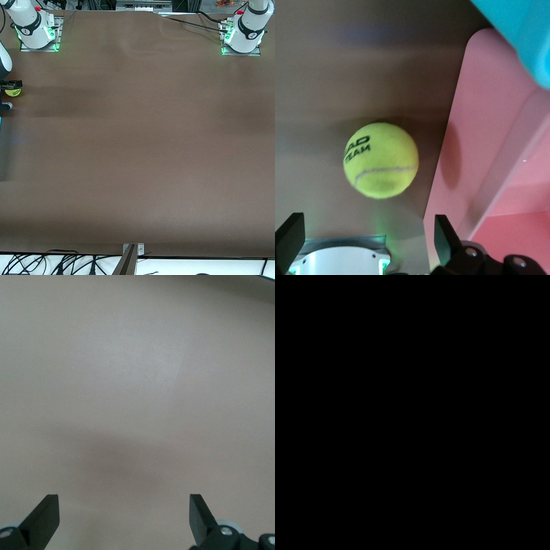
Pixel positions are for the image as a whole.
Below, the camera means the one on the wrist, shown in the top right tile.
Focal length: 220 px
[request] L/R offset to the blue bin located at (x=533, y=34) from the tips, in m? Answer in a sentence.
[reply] Measured sideways from the fingers, the position of the blue bin located at (x=533, y=34) is 0.054 m to the right.
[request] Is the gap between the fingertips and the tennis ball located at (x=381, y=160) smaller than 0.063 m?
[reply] Yes.
